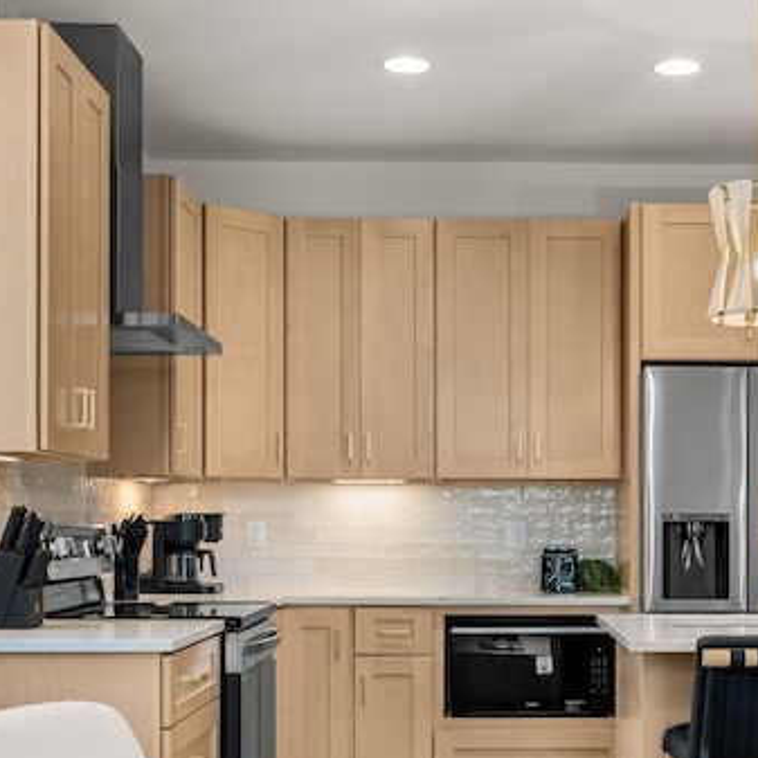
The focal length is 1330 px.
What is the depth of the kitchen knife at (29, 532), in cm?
357.8
